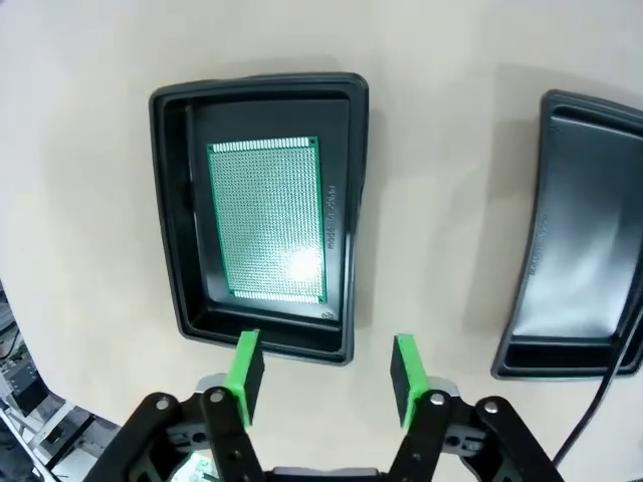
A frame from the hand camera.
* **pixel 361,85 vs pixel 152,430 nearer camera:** Pixel 152,430.
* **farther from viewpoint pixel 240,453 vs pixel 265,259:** Pixel 265,259.
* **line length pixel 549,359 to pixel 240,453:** 9 inches.
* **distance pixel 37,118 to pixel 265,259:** 11 inches.
